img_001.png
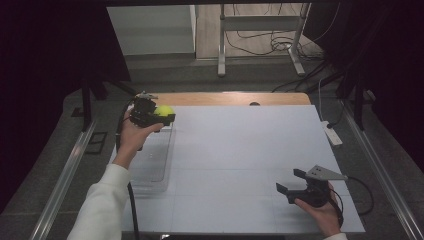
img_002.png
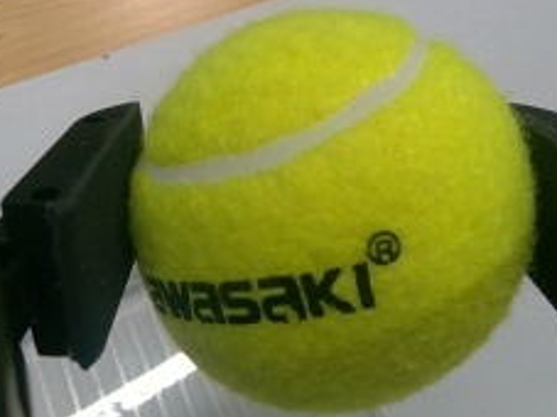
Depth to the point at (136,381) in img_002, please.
22.7 cm

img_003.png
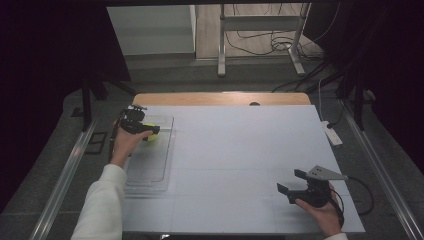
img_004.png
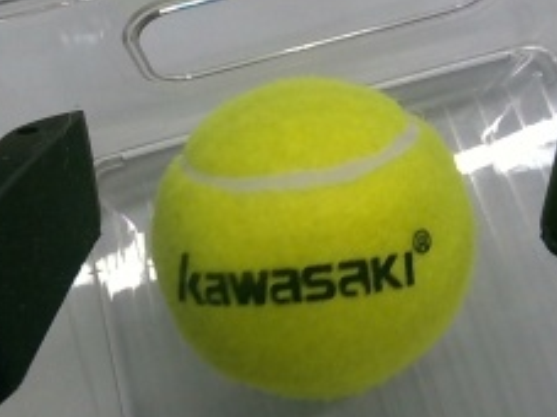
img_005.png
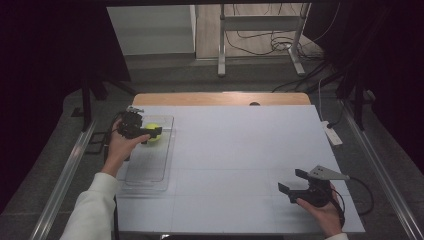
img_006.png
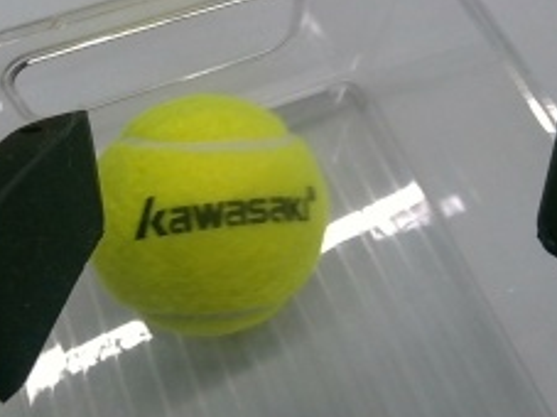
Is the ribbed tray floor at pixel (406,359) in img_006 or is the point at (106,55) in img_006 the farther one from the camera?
The point at (106,55) in img_006

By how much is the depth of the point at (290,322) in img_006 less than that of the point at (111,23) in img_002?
16.6 cm

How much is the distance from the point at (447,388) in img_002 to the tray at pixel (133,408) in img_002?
13.3 cm

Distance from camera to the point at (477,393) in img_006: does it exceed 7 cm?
Yes

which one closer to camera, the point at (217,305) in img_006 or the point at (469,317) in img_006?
The point at (217,305) in img_006

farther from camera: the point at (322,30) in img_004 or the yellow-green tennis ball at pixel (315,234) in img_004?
The point at (322,30) in img_004

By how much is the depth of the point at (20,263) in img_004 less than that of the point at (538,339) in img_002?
17.0 cm

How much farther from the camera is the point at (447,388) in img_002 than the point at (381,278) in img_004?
13.2 cm

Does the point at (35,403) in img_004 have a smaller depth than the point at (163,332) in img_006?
Yes

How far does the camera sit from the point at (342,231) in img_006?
19.0 cm

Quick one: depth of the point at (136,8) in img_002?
34.8 cm

